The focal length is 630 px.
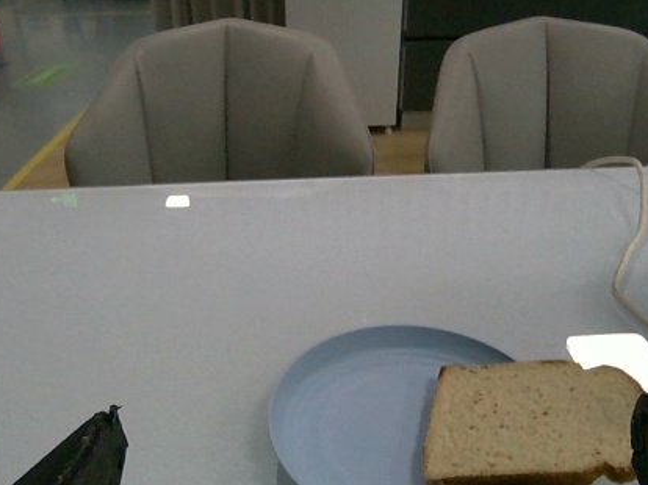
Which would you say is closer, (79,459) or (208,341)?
(79,459)

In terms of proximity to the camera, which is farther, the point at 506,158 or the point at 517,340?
the point at 506,158

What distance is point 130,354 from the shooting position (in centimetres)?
52.3

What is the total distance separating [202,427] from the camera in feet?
1.46

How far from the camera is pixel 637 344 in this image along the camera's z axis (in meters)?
0.53

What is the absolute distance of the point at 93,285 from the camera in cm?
62.9

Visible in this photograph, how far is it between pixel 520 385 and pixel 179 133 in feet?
2.56

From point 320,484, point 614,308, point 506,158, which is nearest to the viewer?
point 320,484

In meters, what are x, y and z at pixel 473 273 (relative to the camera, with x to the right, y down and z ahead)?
(0.152, 0.031, 0.642)

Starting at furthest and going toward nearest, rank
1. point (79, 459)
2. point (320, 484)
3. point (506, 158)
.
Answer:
1. point (506, 158)
2. point (320, 484)
3. point (79, 459)

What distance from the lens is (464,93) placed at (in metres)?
1.01

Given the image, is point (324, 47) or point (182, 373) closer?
point (182, 373)

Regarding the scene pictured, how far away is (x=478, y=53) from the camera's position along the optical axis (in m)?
1.04

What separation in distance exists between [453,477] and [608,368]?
13.8 centimetres

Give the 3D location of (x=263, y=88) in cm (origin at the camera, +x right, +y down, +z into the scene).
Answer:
(-9.9, -25.1, 103.0)

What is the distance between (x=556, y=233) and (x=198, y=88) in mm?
627

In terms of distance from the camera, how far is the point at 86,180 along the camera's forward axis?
96.9 centimetres

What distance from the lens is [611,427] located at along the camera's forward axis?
38.1 cm

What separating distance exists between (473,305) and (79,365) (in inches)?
13.99

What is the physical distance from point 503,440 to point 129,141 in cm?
81.2

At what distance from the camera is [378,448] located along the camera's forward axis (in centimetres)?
42.2

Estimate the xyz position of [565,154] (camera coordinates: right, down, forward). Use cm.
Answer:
(40.2, -14.6, 105.5)

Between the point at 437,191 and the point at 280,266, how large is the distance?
0.924 ft
